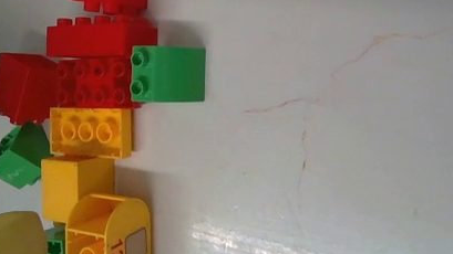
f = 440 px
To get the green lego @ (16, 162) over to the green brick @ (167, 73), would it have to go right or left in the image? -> right
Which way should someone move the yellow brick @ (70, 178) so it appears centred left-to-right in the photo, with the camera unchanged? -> right
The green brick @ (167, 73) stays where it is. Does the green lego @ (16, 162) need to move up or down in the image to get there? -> up
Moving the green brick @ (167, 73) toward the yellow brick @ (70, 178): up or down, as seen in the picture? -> down
